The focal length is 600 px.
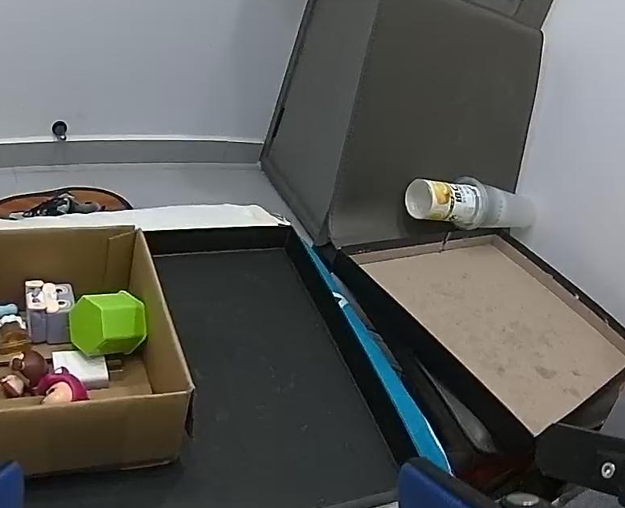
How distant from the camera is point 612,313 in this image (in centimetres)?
93.4

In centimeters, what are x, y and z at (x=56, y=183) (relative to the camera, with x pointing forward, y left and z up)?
(153.3, 69.5, 20.8)

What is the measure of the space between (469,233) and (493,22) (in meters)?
0.365

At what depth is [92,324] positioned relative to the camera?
0.481 metres

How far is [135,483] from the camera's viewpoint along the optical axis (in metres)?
0.437

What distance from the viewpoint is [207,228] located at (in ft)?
2.236

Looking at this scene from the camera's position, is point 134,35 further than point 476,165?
Yes

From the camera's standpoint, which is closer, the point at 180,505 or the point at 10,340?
the point at 180,505

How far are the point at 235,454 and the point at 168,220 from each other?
341 millimetres

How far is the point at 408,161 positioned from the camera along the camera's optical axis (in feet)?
3.095

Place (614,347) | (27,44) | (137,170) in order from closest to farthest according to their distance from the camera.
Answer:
1. (614,347)
2. (27,44)
3. (137,170)

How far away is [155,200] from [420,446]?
48.45 inches

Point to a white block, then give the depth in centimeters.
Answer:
[82,368], 48.4 centimeters

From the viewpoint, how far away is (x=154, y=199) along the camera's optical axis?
5.276 ft

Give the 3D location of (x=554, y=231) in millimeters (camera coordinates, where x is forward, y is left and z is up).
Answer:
(1038, -446, 51)

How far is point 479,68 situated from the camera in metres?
0.948

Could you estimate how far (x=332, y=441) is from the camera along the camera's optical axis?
1.772ft

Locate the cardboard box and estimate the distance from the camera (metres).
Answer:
(78, 421), 0.376 metres

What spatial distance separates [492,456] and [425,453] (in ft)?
0.413

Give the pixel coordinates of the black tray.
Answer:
[283,365]
